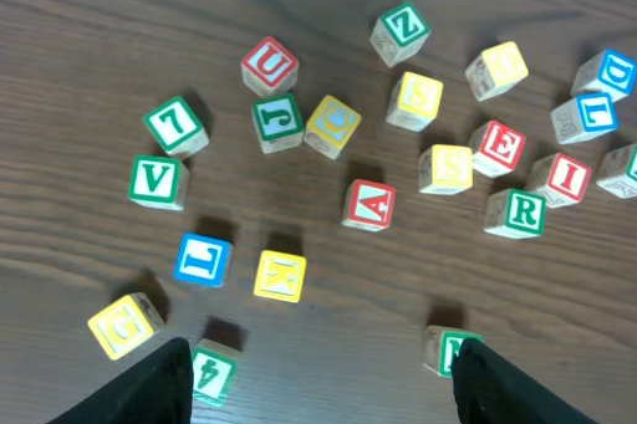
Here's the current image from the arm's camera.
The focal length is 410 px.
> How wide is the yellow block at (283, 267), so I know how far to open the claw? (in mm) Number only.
30
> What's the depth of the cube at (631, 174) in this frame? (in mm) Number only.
307
